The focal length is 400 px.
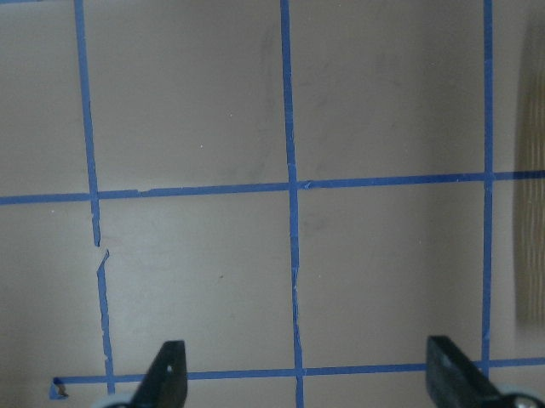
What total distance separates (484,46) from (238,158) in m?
0.314

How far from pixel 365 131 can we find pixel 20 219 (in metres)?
0.435

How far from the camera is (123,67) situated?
0.465 m

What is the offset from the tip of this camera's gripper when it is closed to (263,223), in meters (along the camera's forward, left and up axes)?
(0.325, 0.025, 0.034)

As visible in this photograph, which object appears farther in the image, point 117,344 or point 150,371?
point 117,344

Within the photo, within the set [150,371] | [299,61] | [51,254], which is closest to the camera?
[150,371]

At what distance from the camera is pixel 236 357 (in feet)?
1.657

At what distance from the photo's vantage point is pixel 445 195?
0.478 m

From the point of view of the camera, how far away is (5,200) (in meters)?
0.485

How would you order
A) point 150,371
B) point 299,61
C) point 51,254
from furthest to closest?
point 51,254 → point 299,61 → point 150,371

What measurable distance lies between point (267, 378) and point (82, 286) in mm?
263

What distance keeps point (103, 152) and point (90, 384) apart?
0.300 meters

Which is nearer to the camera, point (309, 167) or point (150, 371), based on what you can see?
point (150, 371)

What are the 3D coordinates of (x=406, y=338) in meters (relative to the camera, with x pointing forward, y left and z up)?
(0.500, -0.167, -0.170)

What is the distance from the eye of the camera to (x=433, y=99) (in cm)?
46.5

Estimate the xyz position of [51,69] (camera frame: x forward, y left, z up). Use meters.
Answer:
(0.466, 0.263, 0.160)

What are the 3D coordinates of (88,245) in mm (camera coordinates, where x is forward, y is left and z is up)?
(490, 230, -51)

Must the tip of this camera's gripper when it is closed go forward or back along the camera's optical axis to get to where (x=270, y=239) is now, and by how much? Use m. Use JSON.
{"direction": "forward", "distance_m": 0.327}

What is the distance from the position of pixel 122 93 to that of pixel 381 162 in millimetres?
319

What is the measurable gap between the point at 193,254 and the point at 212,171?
0.348ft

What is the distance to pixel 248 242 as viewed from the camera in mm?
488

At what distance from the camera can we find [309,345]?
502 millimetres

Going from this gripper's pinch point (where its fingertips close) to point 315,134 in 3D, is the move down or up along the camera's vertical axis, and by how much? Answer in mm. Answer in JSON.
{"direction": "up", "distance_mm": 140}

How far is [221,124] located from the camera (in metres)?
0.471

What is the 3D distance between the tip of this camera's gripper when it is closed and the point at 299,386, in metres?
0.391

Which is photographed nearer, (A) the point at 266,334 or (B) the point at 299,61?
(B) the point at 299,61

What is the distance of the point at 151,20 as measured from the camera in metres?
0.459
